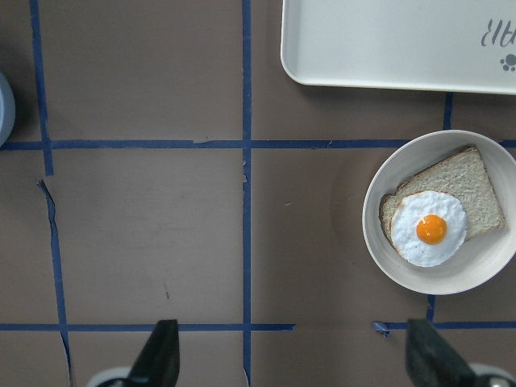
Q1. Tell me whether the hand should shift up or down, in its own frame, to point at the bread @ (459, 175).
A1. up

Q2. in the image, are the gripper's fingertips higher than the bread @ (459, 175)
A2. no

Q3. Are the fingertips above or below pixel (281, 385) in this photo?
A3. above

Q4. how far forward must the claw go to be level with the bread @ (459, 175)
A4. ~28.9 cm

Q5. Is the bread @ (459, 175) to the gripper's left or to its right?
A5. right

